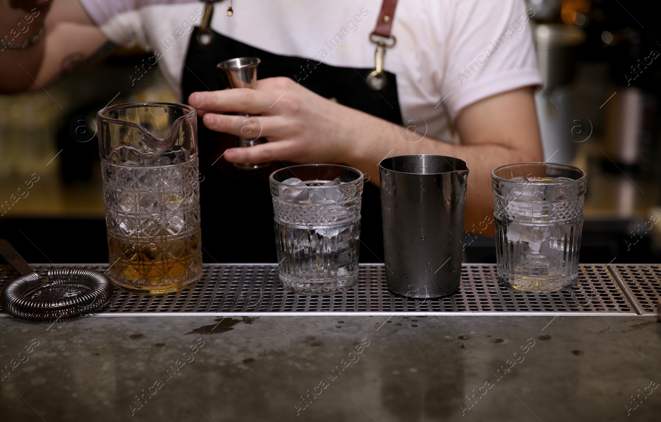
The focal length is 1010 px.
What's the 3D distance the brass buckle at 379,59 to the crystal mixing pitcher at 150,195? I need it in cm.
35.6 centimeters
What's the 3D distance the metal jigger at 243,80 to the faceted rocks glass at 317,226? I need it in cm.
16.6 centimeters
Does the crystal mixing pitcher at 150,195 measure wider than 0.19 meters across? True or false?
false
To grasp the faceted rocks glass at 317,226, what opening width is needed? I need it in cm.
7.0 centimeters
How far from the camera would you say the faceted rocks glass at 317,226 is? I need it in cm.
82.4 centimeters
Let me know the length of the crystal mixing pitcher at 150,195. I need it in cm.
15.7 centimeters
